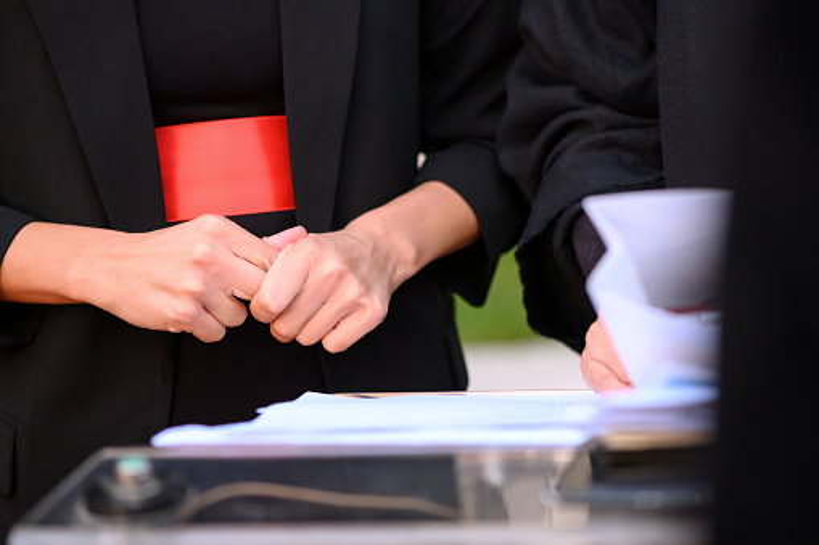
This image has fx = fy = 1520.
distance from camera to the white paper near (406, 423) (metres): 0.89
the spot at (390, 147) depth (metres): 1.39
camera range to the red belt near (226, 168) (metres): 1.32
